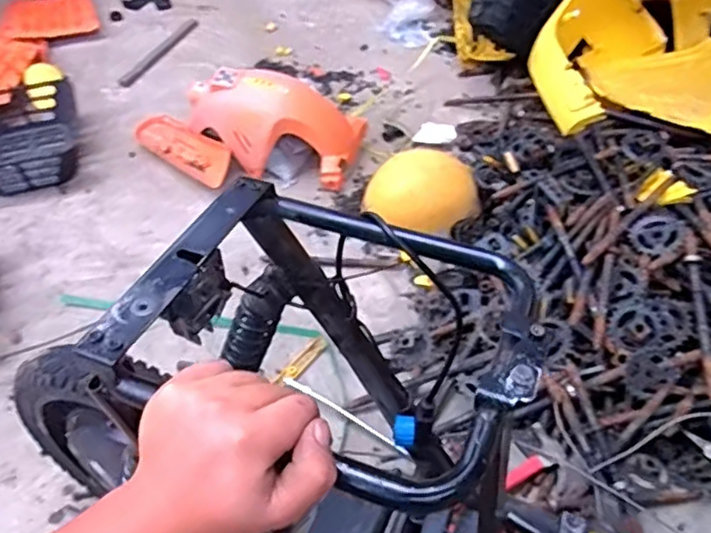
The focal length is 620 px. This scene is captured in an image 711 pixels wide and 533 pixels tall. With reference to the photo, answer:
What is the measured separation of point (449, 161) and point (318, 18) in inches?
46.14

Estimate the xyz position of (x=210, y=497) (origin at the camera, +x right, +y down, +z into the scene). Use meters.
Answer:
(-0.078, 0.125, 0.334)

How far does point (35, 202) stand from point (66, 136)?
0.286 meters

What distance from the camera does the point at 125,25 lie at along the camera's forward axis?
227.2 centimetres

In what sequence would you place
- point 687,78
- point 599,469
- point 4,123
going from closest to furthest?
point 599,469 < point 687,78 < point 4,123

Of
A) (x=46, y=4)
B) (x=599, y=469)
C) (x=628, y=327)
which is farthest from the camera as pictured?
(x=46, y=4)

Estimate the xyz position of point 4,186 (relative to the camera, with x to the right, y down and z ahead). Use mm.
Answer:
(-881, -200, 1554)

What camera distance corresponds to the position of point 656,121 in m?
1.423

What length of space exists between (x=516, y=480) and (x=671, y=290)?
0.451m

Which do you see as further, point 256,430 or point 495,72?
point 495,72

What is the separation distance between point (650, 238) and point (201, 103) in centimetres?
111.2

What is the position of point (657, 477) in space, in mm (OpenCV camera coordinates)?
(507, 354, 1039)

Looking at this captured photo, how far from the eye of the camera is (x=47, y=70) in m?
1.784

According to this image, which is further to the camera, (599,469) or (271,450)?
(599,469)

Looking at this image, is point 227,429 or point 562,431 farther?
point 562,431

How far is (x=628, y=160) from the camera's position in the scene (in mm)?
1389

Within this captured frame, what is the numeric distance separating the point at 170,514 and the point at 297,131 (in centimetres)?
126.1

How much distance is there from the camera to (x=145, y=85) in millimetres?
1932

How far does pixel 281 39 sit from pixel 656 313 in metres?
1.600

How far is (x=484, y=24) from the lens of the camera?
1.774m

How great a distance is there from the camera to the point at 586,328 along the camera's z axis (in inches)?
43.65

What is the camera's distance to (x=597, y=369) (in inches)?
43.18

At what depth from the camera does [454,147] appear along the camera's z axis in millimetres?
1686
